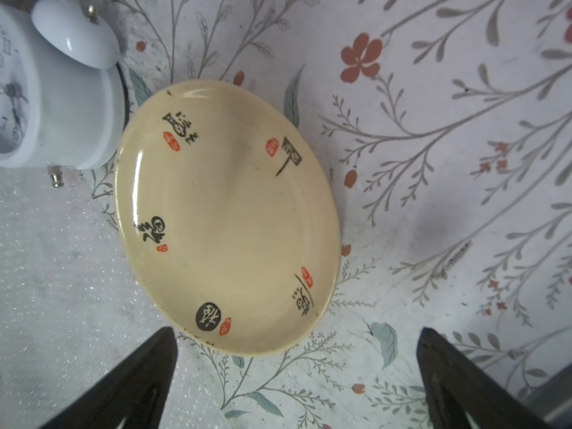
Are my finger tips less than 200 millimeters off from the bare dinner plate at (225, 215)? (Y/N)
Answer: Y
